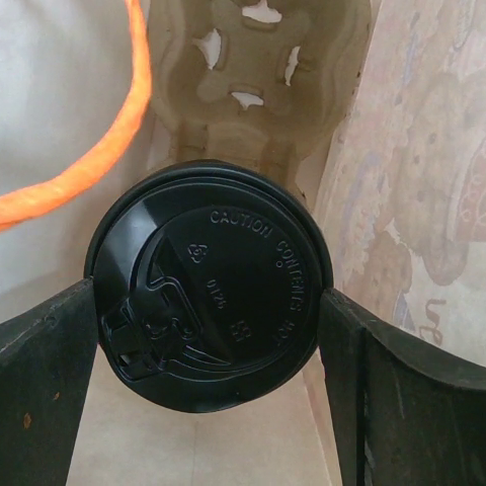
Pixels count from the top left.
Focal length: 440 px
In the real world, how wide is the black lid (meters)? 0.078 meters
